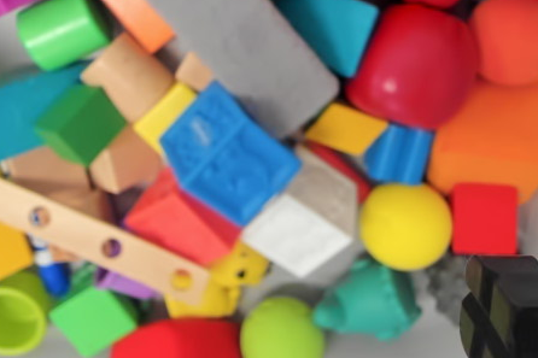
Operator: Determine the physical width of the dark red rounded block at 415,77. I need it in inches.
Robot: Around 2.6 in across.
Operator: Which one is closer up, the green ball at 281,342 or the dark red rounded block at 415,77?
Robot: The dark red rounded block is closer to the camera.
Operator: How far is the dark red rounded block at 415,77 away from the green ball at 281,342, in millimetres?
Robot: About 210 mm.
